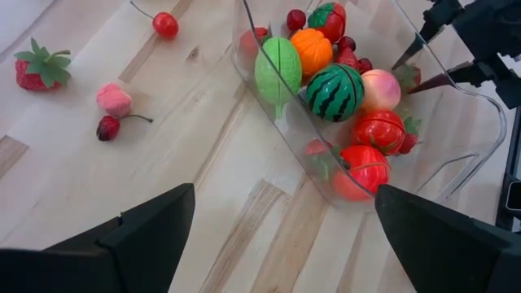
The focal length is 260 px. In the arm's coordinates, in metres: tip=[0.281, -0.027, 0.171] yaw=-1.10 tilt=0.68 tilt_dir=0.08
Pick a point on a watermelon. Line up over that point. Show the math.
Watermelon: at (334, 92)
Where the gripper would land: (223, 212)
Error right in the picture ≈ 0.097 m
Error up in the picture ≈ 0.117 m
Picture right, in the arm's axes = (cos(yaw), sin(yaw)) = (cos(-1.10), sin(-1.10)) = (0.454, -0.891)
Picture up, in the arm's axes = (-sin(yaw), cos(yaw)) = (0.891, 0.454)
Move = error right × picture right + error up × picture up = 0.097 × (0.454, -0.891) + 0.117 × (0.891, 0.454) = (0.148, -0.033) m
New position = tip + move = (0.281, -0.027) + (0.148, -0.033) = (0.429, -0.060) m
Distance to move = √(0.148² + (-0.033)²) = 0.152 m
Lined up to begin with (within 0.02 m)? 0.152 ≥ 0.02, so no
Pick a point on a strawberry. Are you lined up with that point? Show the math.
Strawberry: at (38, 68)
Where the gripper would land: (223, 212)
Error right in the picture ≈ -0.169 m
Error up in the picture ≈ 0.117 m
Picture right, in the arm's axes = (cos(yaw), sin(yaw)) = (cos(-1.10), sin(-1.10)) = (0.454, -0.891)
Picture up, in the arm's axes = (-sin(yaw), cos(yaw)) = (0.891, 0.454)
Move = error right × picture right + error up × picture up = -0.169 × (0.454, -0.891) + 0.117 × (0.891, 0.454) = (0.028, 0.204) m
New position = tip + move = (0.281, -0.027) + (0.028, 0.204) = (0.309, 0.177) m
Distance to move = √(0.028² + 0.204²) = 0.206 m
Lined up (within 0.02 m)? 0.206 ≥ 0.02, so no
